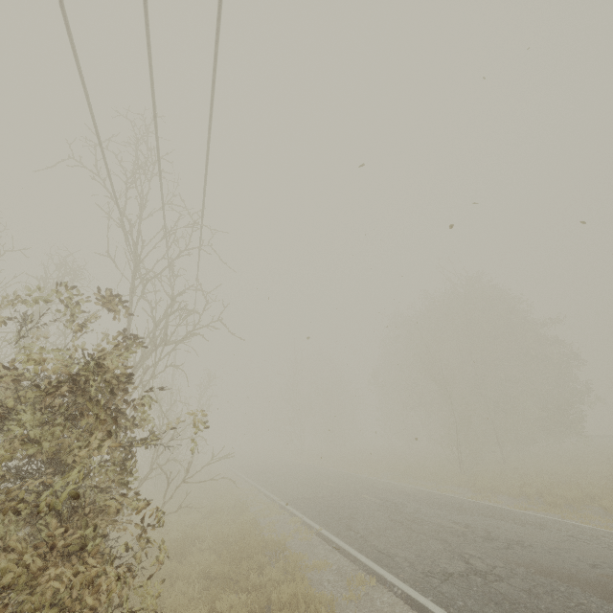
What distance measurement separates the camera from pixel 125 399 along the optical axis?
13.2 feet

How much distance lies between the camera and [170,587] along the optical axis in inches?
293

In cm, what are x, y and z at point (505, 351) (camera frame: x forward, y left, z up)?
(2786, -1807, -414)

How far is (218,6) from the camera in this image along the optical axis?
5555mm

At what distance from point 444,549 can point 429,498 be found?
625cm

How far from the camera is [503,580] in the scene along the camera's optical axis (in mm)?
6520

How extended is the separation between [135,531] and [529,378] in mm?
30106

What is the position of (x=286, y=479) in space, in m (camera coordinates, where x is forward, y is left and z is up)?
(21.55, 1.38, -12.15)

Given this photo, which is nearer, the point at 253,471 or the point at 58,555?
the point at 58,555

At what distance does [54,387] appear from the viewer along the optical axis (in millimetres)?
3219

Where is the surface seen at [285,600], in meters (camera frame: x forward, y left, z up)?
(5.82, 0.39, -5.57)

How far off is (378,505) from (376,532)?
3.35 meters

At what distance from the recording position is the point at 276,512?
45.0ft

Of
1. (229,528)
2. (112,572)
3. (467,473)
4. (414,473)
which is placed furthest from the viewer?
(414,473)

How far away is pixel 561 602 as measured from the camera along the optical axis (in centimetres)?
563

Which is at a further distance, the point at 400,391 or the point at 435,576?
the point at 400,391

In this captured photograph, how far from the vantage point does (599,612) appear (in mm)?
5281

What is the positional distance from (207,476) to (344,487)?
14.5 metres

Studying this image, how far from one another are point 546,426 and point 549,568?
2429cm

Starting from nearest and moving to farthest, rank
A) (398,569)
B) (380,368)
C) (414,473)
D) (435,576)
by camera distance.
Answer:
(435,576) → (398,569) → (414,473) → (380,368)

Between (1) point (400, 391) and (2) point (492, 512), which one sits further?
(1) point (400, 391)
